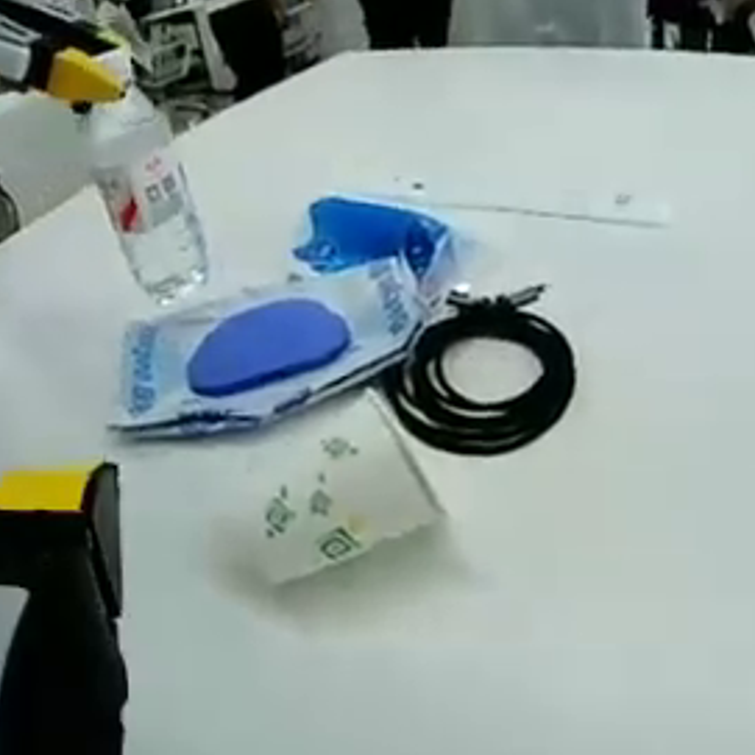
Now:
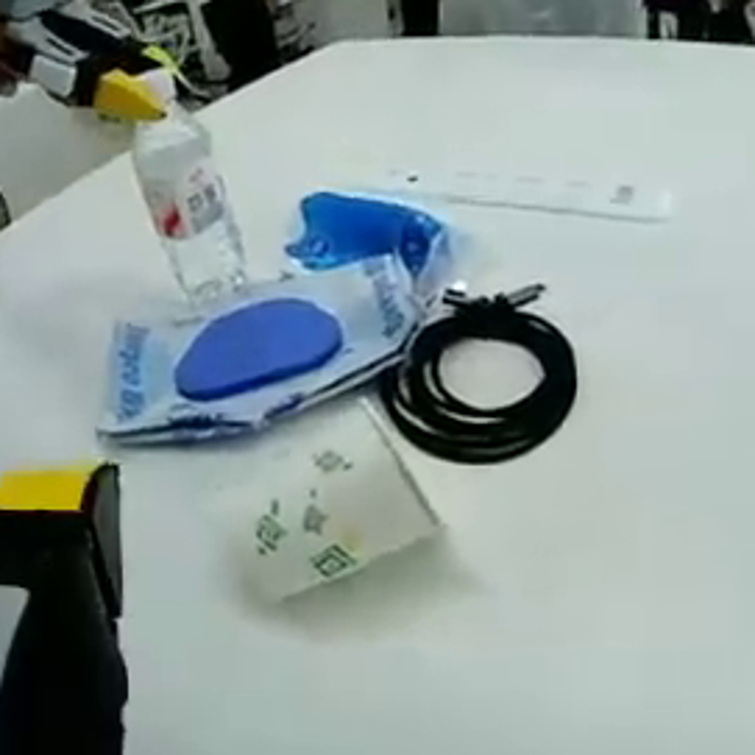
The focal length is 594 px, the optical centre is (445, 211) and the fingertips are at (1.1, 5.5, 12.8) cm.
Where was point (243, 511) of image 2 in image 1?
[252, 497]
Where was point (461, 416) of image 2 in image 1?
[462, 410]
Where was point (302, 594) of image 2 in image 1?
[306, 578]
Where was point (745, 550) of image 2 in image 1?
[742, 544]
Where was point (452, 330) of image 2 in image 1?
[455, 329]
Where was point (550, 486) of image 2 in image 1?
[551, 479]
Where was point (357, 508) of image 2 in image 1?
[361, 497]
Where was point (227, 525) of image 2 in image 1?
[236, 511]
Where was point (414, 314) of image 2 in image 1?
[418, 314]
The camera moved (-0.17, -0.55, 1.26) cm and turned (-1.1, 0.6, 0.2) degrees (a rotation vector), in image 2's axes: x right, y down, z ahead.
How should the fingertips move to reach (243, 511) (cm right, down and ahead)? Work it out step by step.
Same point in image 1: (252, 497)
Lens distortion: too large to triangulate
Depth by eye: about 21.4 cm
Right of the camera: about -8.4 cm
Down from the camera: about 12.5 cm
From the fingertips = (right, down, depth) - fingertips = (-8.4, 12.5, 21.4) - (1.1, 5.5, 12.8) = (-9.5, 7.0, 8.6) cm
If I closed now, would that point be between the fingertips? no
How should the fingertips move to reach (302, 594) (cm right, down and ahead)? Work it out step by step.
Same point in image 1: (306, 578)
Lens distortion: too large to triangulate
Depth by eye: about 22.8 cm
Right of the camera: about -6.6 cm
Down from the camera: about 17.8 cm
From the fingertips = (right, down, depth) - fingertips = (-6.6, 17.8, 22.8) - (1.1, 5.5, 12.8) = (-7.7, 12.3, 10.0) cm
If I closed now, would that point be between the fingertips? no
